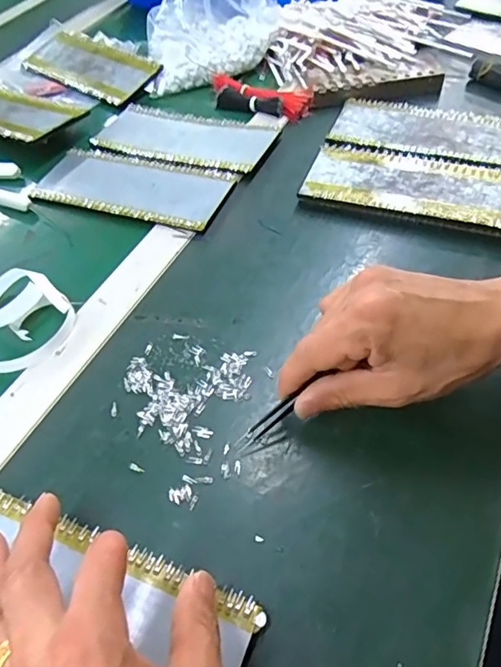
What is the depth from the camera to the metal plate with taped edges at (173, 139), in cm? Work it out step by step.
Edge pixels: (105, 125), (266, 151)
Actual span across the line of sight ≈ 17.9 cm
Apparent span = √((266 − 105)² + (151 − 125)²) = 163 px
Focal length ≈ 520 px
Distance from the camera = focal length × actual span / apparent span = 520 × 17.9 / 163 = 57.1 cm
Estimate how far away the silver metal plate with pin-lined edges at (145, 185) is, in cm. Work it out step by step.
Edge pixels: (50, 171), (219, 205)
Actual span across the line of sight ≈ 17.3 cm
Apparent span = √((219 − 50)² + (205 − 171)²) = 172 px
Distance from the camera = focal length × actual span / apparent span = 520 × 17.3 / 172 = 52.3 cm
